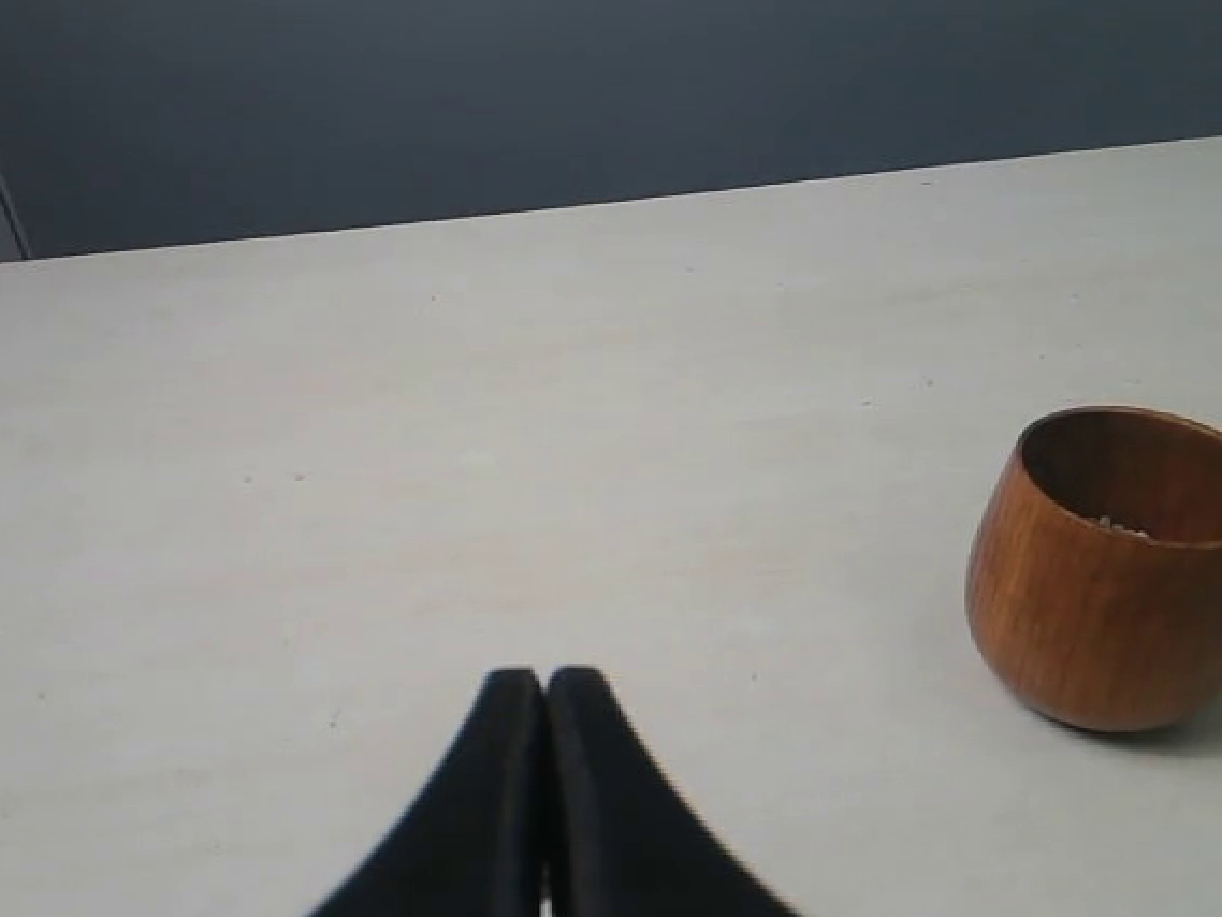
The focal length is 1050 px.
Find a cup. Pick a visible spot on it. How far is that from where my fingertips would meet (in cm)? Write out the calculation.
Where the fingertips would meet: pixel (546, 749), depth ≈ 12.0 cm
Cup: pixel (1100, 580), depth ≈ 27.5 cm
Forward = object depth − fingertip depth = 27.5 − 12.0 = 15.5 cm
Right of the fingertips ≈ 14.5 cm
Down from the fingertips ≈ -0.3 cm
Straight-line distance = √(forward² + right² + down²) = √(15.5² + 14.5² + (-0.3)²) = 21.2 cm
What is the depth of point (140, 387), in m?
0.51
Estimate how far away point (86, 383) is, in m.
0.52
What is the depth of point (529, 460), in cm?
44.7
